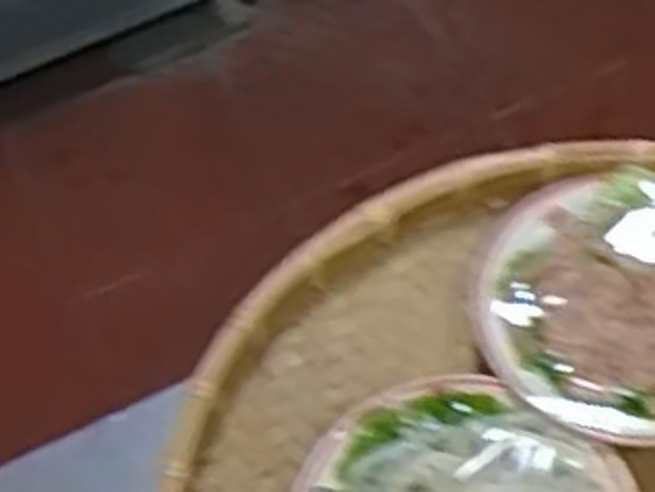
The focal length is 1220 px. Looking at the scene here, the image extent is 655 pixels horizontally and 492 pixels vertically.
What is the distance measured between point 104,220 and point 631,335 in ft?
2.661

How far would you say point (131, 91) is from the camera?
127.2 cm

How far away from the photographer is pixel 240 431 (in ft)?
1.855

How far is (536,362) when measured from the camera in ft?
1.793

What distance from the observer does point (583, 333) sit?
561mm

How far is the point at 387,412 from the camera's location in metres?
0.535

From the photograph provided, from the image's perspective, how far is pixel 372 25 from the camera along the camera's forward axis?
1.427 m

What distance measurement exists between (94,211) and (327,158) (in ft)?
0.907

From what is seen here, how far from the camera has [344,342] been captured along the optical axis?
23.29 inches

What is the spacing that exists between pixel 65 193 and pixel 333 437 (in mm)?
771

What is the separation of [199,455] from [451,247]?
0.164 meters

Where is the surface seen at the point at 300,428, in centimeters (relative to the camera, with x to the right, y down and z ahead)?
(-1.2, 8.6, 57.4)

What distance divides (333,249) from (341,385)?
0.066 m

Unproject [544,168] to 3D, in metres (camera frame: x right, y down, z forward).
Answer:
(0.108, -0.038, 0.600)

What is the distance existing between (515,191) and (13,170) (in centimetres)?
73.0

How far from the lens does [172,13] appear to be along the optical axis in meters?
1.291

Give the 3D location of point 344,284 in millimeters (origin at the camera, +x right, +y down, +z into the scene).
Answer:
(9, 19, 599)

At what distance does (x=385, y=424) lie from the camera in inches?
21.06
